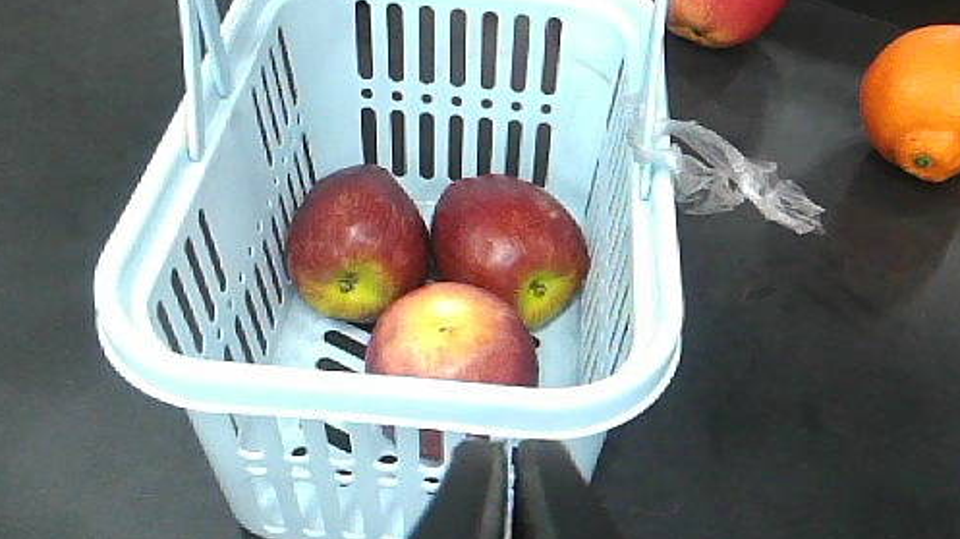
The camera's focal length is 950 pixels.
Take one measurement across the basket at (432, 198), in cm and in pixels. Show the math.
True size: about 19.8 cm
Edge pixels: (143, 177), (675, 217)
Size in pixels = sqrt((675 - 143)^2 + (217 - 177)^2) = 534 px
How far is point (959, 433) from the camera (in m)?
0.483
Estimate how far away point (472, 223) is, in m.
0.468
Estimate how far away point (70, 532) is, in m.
0.417
